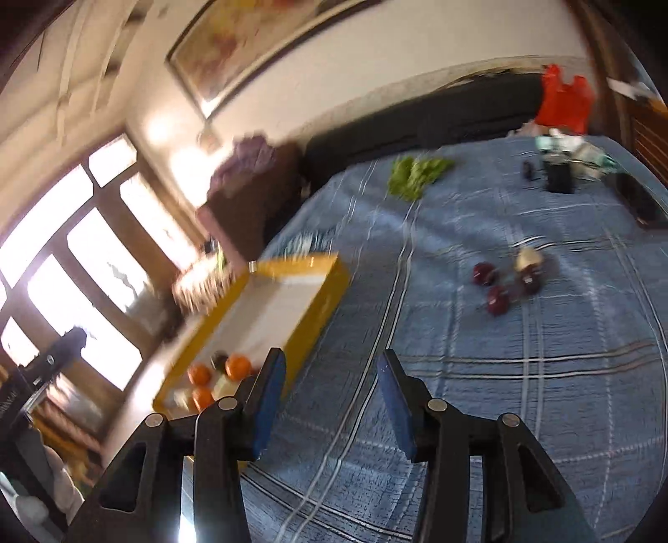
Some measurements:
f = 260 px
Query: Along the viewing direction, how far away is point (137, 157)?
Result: Along the camera's viewing axis, point (137, 157) is 2.346m out.
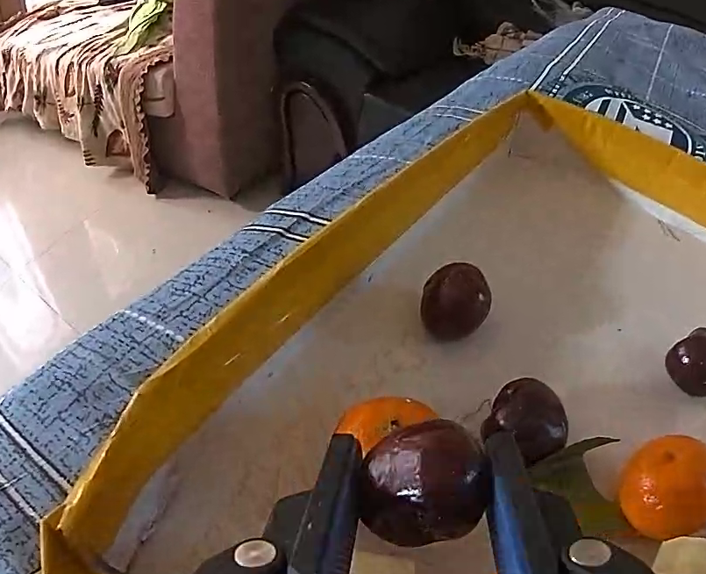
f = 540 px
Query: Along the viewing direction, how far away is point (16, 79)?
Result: Along the camera's viewing axis, point (16, 79) is 1.750m out.
